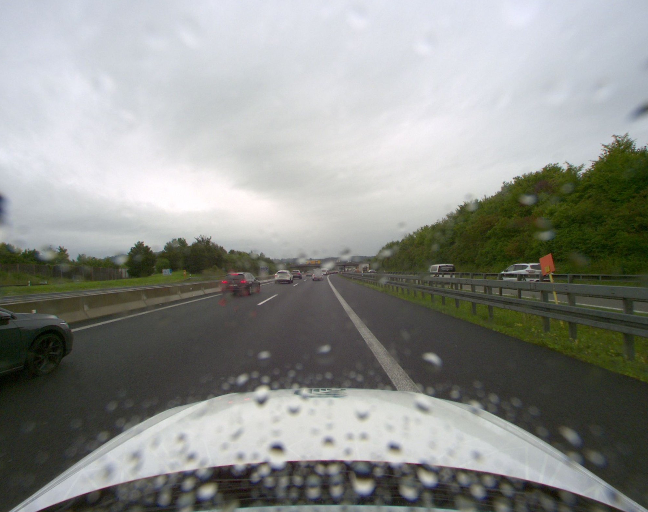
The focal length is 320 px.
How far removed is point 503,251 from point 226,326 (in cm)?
3820

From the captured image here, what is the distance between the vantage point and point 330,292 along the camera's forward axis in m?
21.8

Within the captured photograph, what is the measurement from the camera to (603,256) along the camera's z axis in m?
25.9

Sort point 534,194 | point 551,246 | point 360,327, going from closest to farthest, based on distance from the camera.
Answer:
point 360,327 < point 551,246 < point 534,194

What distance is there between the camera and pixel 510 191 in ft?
168

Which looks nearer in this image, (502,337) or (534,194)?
(502,337)

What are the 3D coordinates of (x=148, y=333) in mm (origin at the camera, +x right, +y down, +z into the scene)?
(-4501, 1950, 7850)

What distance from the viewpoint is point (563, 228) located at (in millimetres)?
29946

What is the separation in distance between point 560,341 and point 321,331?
499 centimetres

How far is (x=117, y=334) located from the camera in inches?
305

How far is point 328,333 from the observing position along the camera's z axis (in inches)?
300

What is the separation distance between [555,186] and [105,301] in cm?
4624

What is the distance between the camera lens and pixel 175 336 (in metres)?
7.46

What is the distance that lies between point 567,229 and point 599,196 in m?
4.00

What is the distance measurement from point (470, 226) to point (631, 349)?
4289 cm

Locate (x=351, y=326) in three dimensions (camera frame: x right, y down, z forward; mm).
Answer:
(699, 1879, 8364)

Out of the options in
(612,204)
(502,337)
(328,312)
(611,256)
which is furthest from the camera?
(612,204)

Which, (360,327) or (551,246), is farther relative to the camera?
(551,246)

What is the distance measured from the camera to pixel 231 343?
664 cm

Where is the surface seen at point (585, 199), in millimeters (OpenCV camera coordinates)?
(24838, -5213, 31126)

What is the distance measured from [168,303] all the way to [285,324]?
876 cm

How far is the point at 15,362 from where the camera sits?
420 cm

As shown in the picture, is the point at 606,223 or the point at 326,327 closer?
the point at 326,327
